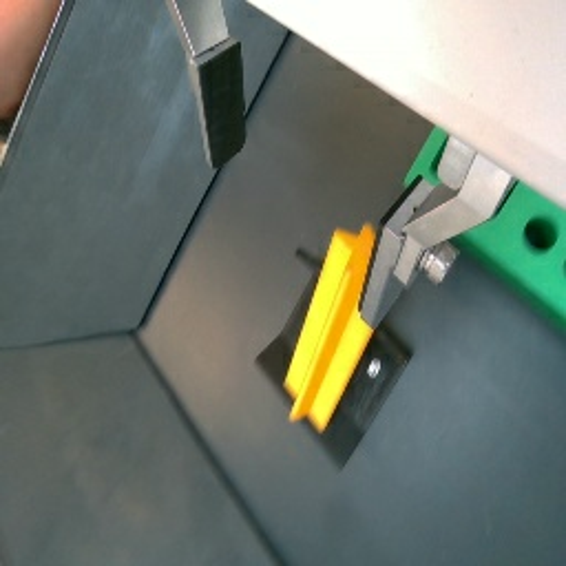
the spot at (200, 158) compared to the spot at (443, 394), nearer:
The spot at (443, 394).
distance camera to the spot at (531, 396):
29.8cm.
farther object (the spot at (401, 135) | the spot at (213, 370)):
The spot at (213, 370).
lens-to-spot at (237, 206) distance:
43.6cm.
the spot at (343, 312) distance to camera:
26.0cm.
